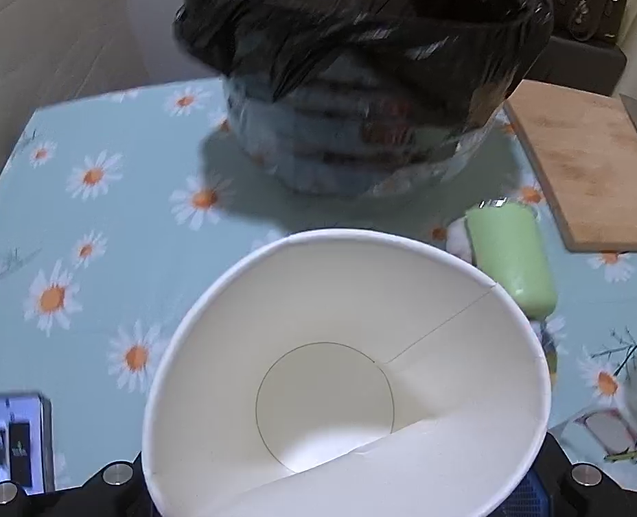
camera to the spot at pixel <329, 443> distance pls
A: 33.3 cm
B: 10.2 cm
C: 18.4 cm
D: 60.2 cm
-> B: 10.2 cm
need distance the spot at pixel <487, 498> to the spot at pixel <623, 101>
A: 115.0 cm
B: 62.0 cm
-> B: 62.0 cm
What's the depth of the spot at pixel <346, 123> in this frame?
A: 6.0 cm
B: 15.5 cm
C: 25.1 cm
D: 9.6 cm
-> C: 25.1 cm
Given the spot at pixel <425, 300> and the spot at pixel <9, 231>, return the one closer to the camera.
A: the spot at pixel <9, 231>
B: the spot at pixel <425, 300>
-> B: the spot at pixel <425, 300>
